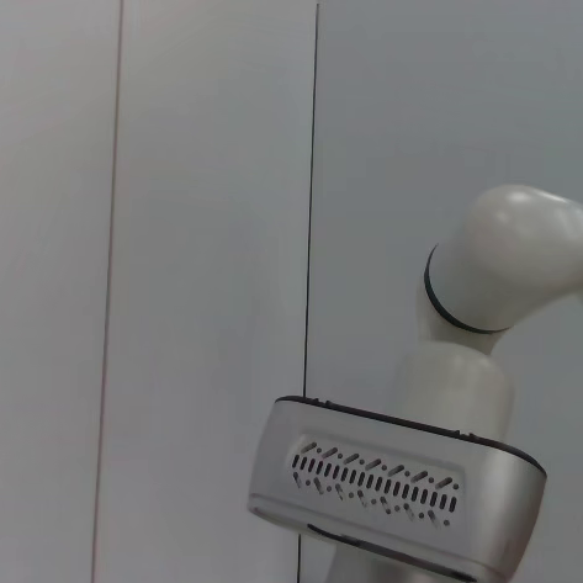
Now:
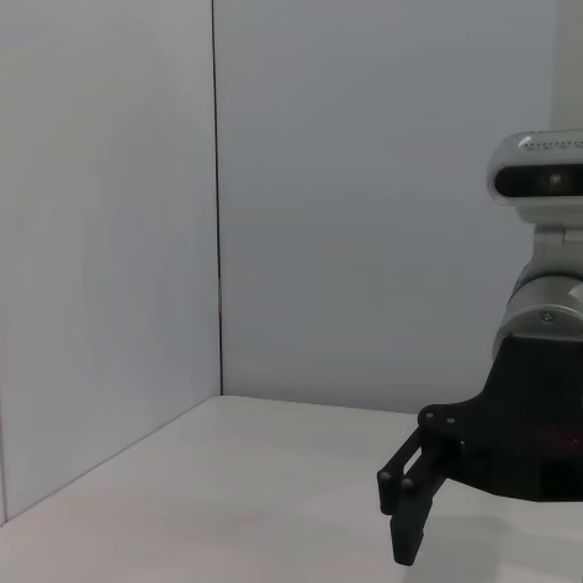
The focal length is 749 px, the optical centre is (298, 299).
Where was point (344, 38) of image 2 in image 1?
[426, 262]
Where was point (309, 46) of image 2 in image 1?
[394, 268]
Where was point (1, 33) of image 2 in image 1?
[132, 273]
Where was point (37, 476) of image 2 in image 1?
out of view
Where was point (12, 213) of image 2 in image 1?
[123, 424]
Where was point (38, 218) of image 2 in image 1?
[144, 427]
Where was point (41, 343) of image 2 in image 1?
[134, 544]
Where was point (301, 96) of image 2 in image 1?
[385, 311]
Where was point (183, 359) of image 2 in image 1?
[262, 559]
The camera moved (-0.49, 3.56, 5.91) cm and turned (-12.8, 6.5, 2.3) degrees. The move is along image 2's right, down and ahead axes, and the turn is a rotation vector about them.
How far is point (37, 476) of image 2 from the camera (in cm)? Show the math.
Same point in image 1: out of view, so can't triangulate
Depth by eye ≈ 62.4 cm
